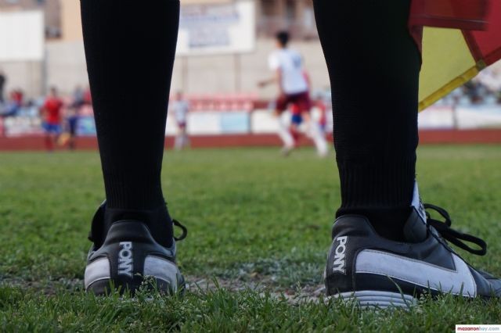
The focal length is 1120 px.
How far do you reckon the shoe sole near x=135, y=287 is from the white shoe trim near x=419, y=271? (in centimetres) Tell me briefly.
Around 29.5 centimetres, point to point.

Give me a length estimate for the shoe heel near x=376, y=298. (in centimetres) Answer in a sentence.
I make the shoe heel near x=376, y=298 about 8.4 centimetres.

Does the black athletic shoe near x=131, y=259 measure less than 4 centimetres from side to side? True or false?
false

